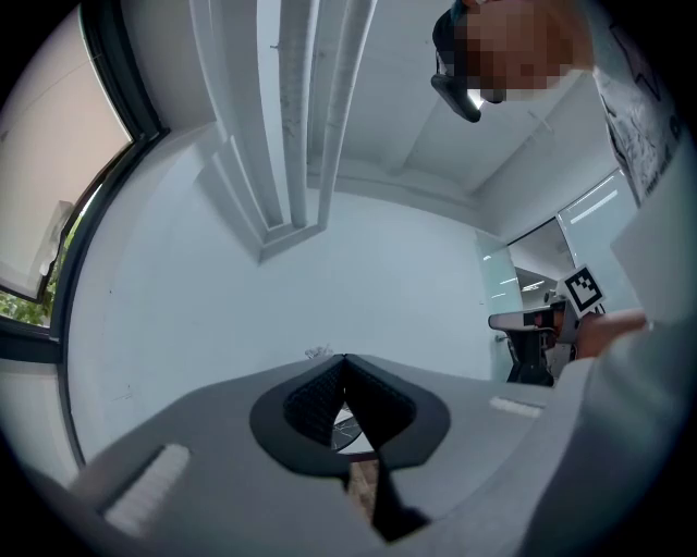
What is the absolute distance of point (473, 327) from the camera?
4.876ft

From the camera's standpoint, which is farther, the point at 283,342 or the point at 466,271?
the point at 466,271

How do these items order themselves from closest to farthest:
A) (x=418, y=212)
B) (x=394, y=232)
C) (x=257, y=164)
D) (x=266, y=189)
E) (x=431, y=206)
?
1. (x=257, y=164)
2. (x=266, y=189)
3. (x=394, y=232)
4. (x=418, y=212)
5. (x=431, y=206)

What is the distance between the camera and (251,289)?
1.193m

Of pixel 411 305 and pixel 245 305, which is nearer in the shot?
pixel 245 305

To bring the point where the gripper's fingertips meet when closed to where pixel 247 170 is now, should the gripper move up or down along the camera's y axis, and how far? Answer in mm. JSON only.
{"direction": "up", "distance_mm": 713}

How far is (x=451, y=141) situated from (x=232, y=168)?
2.798m

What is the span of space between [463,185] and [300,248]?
10.540 feet

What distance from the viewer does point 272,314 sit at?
1189mm

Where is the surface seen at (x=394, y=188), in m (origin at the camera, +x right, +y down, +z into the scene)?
(0.671, -1.258, 2.129)

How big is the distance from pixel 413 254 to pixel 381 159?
1623 millimetres

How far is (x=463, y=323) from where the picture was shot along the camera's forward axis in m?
1.477

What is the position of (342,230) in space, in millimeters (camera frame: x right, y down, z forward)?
(-49, -449, 1537)

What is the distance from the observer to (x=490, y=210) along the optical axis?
2402 millimetres

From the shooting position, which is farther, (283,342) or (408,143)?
(408,143)

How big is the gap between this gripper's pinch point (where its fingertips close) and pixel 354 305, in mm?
1237

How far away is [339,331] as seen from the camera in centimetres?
124.8

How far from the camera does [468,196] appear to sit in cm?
250.2

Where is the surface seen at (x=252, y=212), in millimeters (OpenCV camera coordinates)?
(-677, -457, 1028)

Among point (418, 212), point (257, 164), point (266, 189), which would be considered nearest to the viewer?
point (257, 164)

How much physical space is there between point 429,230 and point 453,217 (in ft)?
3.153

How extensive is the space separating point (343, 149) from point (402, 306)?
2.198 metres

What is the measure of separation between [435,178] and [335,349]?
9.845 feet

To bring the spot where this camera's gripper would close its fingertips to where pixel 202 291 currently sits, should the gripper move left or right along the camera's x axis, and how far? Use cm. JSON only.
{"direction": "left", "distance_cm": 66.9}

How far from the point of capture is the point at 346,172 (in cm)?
199.6

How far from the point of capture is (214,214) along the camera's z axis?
617 millimetres

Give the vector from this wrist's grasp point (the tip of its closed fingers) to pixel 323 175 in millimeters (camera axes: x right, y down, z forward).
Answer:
(-157, -693, 825)
